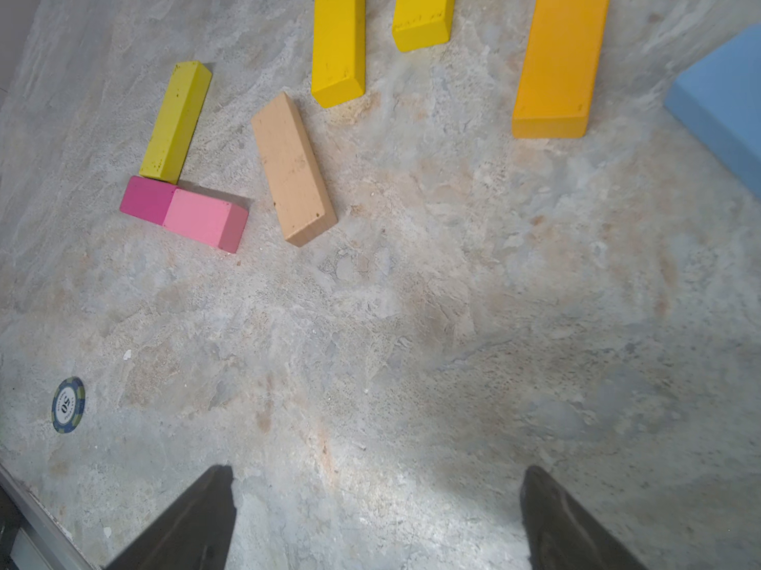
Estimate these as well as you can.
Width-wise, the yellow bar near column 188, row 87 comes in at 3.1 cm.
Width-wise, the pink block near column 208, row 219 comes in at 2.8 cm.
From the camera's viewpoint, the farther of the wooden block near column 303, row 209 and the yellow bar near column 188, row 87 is the yellow bar.
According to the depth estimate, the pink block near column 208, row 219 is 22.6 cm from the camera.
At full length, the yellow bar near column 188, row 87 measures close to 9.1 cm.
